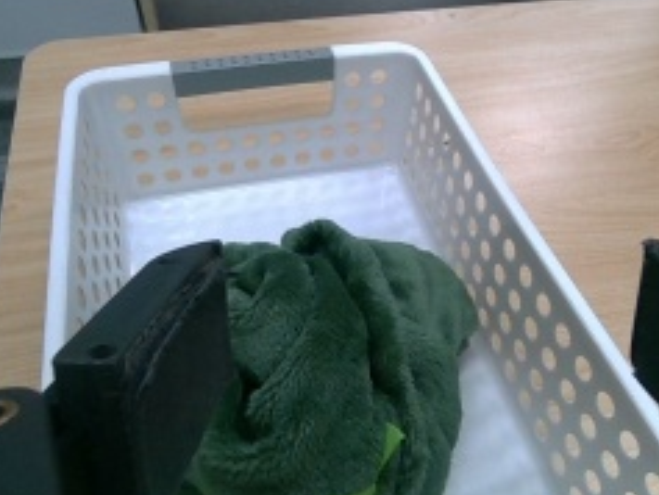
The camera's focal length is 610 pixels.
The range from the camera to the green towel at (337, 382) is 159 millimeters.
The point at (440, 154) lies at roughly 289 millimeters from the camera.
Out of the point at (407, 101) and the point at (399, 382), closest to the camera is the point at (399, 382).
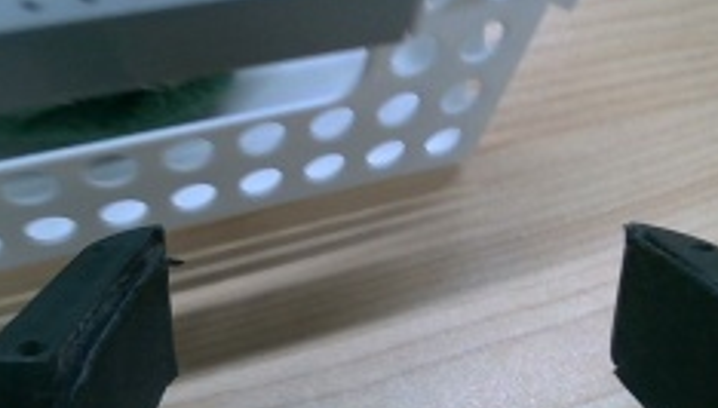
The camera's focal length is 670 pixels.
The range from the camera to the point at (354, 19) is 92 millimeters.
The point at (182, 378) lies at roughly 128 millimeters from the camera.
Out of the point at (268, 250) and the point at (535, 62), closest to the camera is the point at (268, 250).
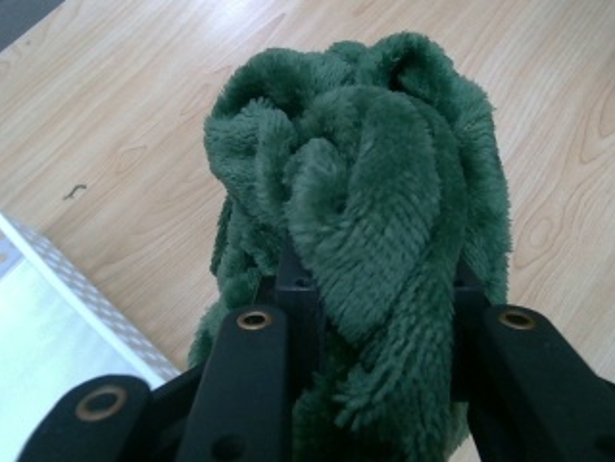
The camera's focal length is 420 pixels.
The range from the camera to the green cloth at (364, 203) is 79 millimeters.
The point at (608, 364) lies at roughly 248 millimeters from the camera.
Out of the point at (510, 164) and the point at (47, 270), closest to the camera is the point at (47, 270).
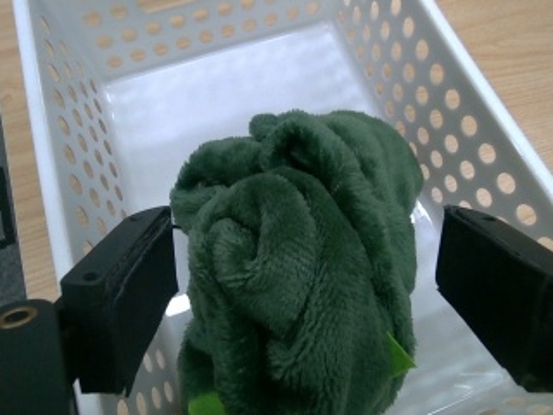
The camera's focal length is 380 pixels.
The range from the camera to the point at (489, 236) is 83 millimeters.
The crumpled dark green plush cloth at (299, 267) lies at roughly 98 millimeters from the camera.
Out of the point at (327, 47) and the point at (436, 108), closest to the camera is the point at (436, 108).
